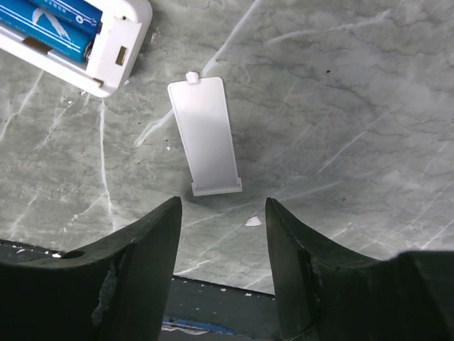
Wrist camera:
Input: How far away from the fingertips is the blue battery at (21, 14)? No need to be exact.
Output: 0.11 m
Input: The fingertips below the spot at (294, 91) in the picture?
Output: yes
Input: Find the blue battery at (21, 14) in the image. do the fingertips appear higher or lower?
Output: lower
